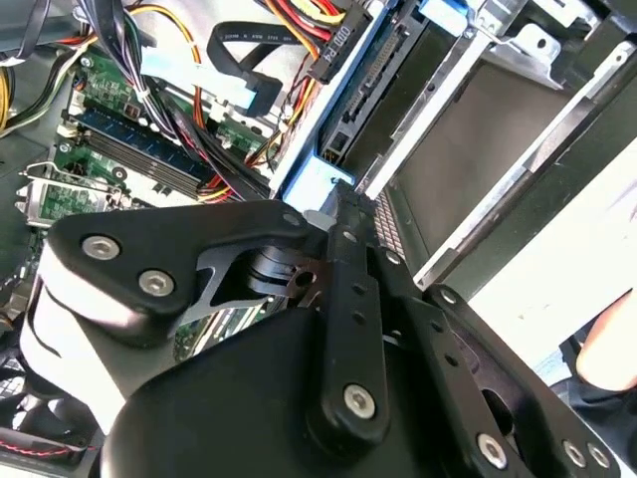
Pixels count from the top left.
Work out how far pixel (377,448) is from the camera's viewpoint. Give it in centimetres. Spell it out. six centimetres
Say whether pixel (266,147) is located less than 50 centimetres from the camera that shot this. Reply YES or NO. YES
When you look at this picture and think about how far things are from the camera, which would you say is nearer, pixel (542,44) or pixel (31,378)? pixel (542,44)
